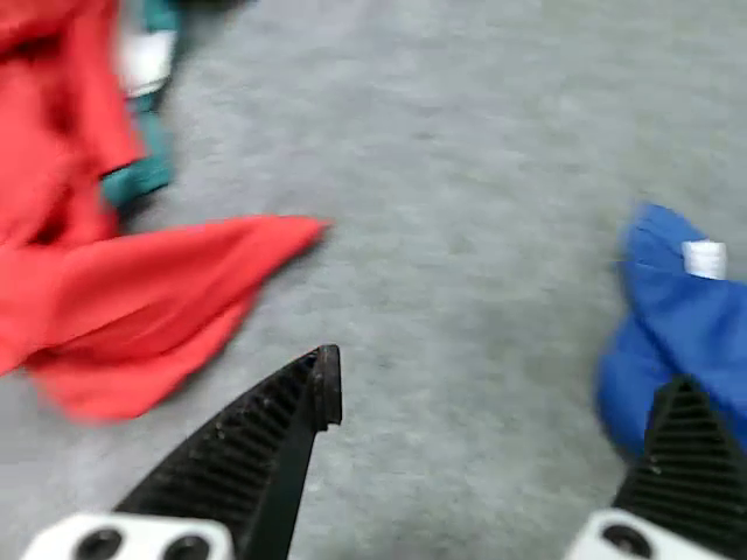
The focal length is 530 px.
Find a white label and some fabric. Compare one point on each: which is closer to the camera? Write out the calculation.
White label: pixel (704, 256), depth ≈ 25.3 cm
Fabric: pixel (110, 317), depth ≈ 21.8 cm
Compare the depths: 21.8 < 25.3
Closer to the camera: fabric
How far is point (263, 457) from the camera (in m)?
0.094
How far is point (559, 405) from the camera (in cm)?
25.6
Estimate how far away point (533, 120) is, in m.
0.273
